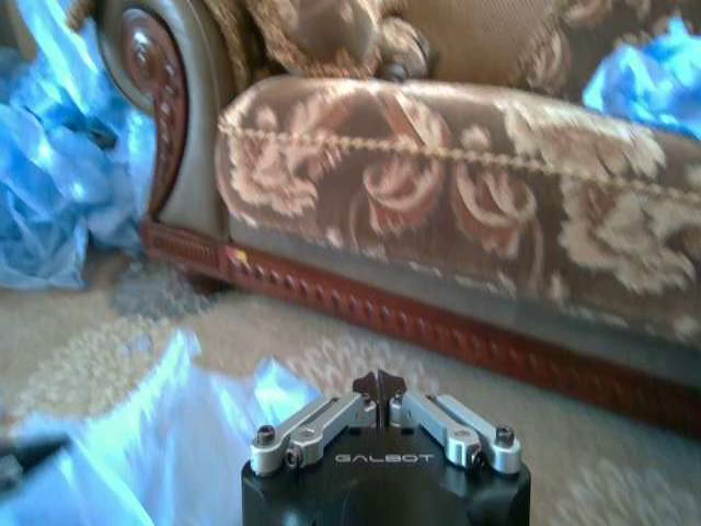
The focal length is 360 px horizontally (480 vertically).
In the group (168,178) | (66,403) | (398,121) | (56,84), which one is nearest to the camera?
(398,121)

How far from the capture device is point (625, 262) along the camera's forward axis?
0.546 metres

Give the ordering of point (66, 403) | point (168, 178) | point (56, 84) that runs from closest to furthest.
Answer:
1. point (66, 403)
2. point (168, 178)
3. point (56, 84)

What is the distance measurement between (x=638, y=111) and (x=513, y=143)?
42.0cm

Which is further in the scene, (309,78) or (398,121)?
(309,78)

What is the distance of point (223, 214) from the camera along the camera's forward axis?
0.858m

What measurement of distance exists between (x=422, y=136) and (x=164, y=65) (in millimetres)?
551

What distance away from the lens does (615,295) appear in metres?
0.560

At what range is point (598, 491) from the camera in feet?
2.229

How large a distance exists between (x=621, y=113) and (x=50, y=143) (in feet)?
4.559

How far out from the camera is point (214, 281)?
100.6 cm

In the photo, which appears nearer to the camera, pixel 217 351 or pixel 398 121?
pixel 398 121

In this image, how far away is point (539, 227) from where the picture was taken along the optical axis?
572 millimetres

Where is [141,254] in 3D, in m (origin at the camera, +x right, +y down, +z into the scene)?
(-0.661, -0.035, 1.101)

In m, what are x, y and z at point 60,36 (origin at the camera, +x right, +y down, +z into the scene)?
(-0.890, -0.529, 1.071)

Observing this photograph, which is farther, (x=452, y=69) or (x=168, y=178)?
(x=452, y=69)

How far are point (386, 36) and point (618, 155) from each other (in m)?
0.728

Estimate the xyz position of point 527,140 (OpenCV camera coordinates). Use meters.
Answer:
(0.282, -0.157, 0.575)

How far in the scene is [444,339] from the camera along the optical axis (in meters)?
0.780

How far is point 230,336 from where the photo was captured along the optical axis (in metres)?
0.906

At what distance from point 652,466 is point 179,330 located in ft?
3.565

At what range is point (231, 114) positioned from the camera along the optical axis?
708mm

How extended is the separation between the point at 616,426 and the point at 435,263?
53.3 cm
